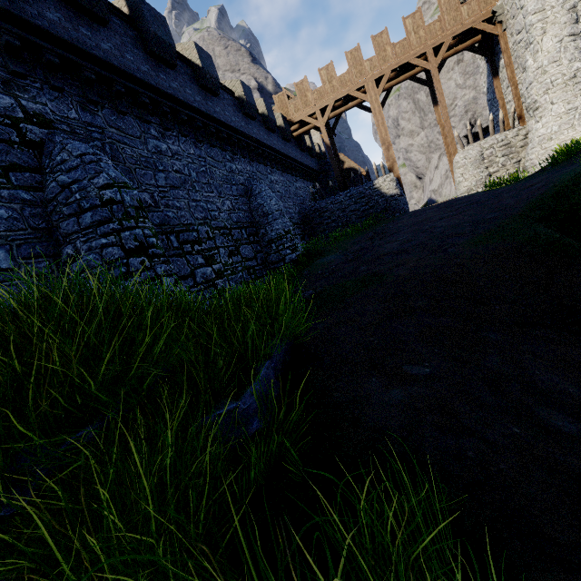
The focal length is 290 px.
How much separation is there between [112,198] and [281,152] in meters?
16.9

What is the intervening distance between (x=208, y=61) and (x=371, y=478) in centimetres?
1759

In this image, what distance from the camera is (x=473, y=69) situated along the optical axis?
38.7 metres

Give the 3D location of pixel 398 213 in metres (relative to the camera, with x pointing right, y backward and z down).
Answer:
(7.82, -21.12, -5.58)

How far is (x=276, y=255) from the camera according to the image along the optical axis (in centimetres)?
1609

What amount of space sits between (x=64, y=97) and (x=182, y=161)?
4.28 m

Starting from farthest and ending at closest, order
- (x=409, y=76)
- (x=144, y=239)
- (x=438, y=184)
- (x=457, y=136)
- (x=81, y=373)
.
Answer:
(x=438, y=184) → (x=409, y=76) → (x=457, y=136) → (x=144, y=239) → (x=81, y=373)

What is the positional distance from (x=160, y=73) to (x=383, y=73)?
1606cm

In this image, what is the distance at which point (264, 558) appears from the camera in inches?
62.8

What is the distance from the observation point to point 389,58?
19.9 metres

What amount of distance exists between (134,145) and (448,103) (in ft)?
163

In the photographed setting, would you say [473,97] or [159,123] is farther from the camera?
[473,97]

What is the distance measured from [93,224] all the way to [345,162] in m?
30.9

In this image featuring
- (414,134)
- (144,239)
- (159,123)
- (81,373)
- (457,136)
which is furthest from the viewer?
(414,134)

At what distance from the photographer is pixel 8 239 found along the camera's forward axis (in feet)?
20.2

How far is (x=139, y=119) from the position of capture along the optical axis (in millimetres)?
10375

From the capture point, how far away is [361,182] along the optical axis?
22.0m

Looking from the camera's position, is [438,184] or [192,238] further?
[438,184]

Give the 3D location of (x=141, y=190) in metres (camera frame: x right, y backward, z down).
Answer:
(-4.97, -9.66, -3.34)

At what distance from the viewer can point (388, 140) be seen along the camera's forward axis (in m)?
21.1

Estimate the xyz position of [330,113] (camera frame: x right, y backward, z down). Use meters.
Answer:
(3.39, -24.38, -14.89)

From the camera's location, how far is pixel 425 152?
52.8 metres

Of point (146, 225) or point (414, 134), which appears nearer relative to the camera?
point (146, 225)
